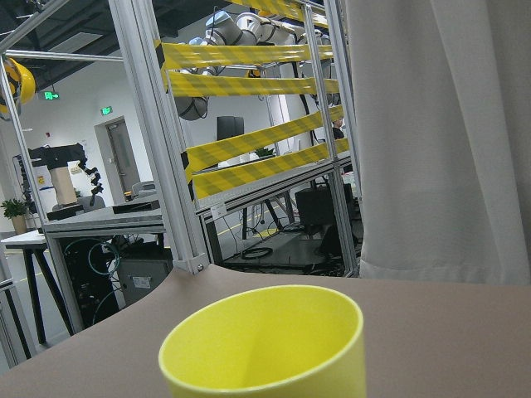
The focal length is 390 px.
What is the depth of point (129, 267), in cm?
215.2
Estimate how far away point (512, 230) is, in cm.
75.4
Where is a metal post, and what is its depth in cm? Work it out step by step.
Pixel: (133, 16)
Edge pixels: (143, 139), (177, 130)
Apparent size = sqrt((177 - 143)**2 + (139 - 130)**2) = 35 px
True size ~ 4.4 cm
Distance from the camera = focal length * true size / apparent size = 390 * 4.4 / 35 = 49.0 cm
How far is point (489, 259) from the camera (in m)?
0.854
